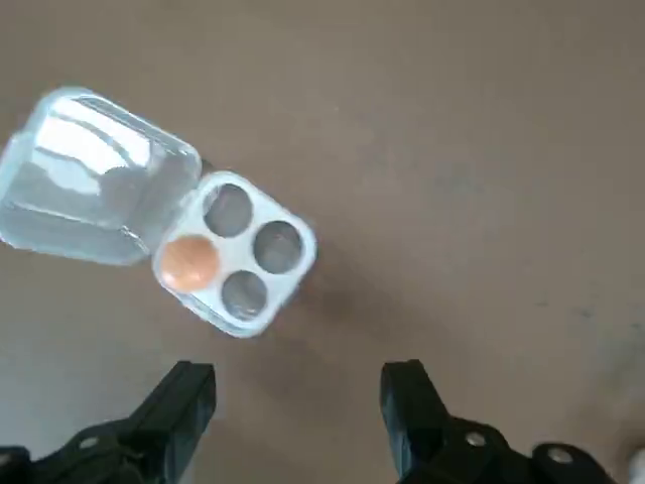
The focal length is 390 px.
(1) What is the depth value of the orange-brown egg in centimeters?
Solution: 27.5 centimetres
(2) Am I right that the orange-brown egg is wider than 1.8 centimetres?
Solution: yep
